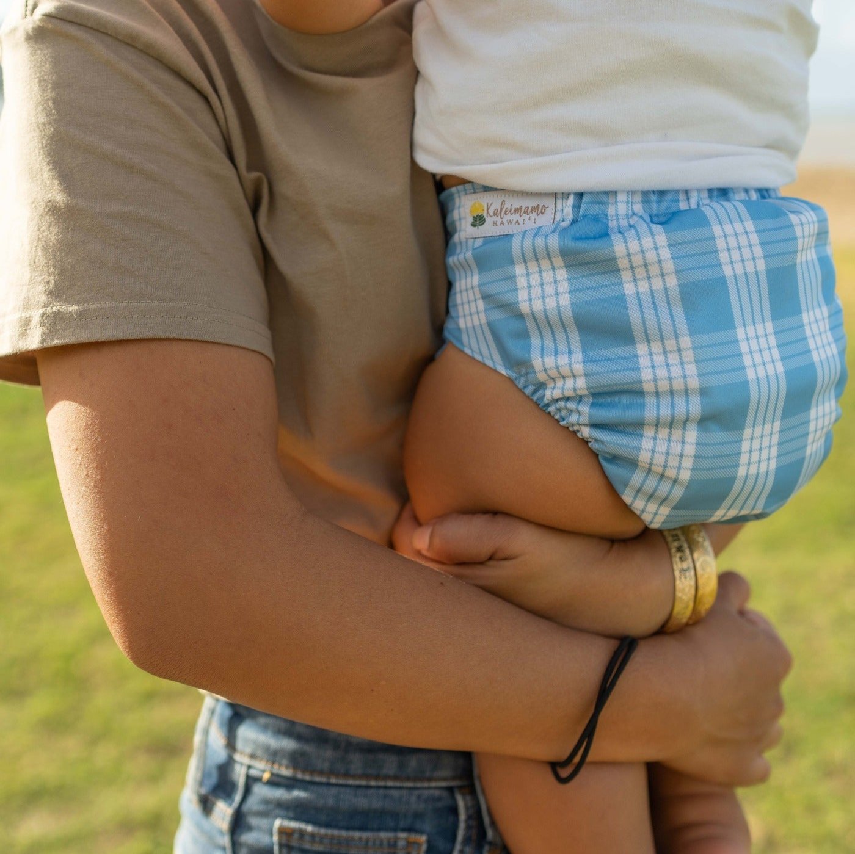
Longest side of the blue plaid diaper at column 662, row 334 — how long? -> 21.1 centimeters.
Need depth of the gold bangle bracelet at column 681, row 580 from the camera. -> 70.9 centimeters.
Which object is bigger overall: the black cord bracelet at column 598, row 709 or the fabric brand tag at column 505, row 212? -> The black cord bracelet.
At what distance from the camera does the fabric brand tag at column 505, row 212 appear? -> 66.8 centimeters.
